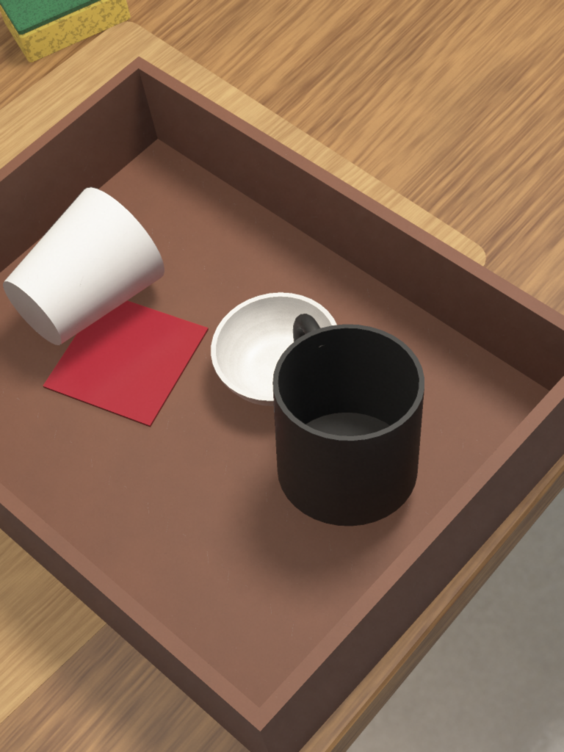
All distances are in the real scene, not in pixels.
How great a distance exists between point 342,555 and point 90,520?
6.28 inches

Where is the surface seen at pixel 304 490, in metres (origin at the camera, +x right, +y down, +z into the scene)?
(0.013, 0.066, 0.784)

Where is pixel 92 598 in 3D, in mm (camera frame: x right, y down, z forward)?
(-108, 127, 777)

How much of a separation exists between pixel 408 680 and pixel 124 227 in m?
0.908

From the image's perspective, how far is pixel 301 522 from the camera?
32.61 inches

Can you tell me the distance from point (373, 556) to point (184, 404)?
165 millimetres

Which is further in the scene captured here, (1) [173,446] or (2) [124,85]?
(2) [124,85]

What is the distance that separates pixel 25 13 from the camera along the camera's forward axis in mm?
1061

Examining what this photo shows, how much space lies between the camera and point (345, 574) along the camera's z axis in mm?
806

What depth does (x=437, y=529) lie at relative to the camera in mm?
736

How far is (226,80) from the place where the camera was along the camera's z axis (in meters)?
1.047

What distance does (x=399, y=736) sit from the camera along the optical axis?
1586 mm

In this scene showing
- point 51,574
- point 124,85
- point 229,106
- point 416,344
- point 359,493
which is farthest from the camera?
point 229,106

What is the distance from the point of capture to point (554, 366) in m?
0.833

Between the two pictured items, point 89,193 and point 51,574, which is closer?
point 51,574

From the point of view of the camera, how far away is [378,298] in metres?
0.913

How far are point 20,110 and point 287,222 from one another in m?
0.247

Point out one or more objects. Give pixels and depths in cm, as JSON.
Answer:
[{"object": "mug", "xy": [347, 402], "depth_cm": 83.8}]
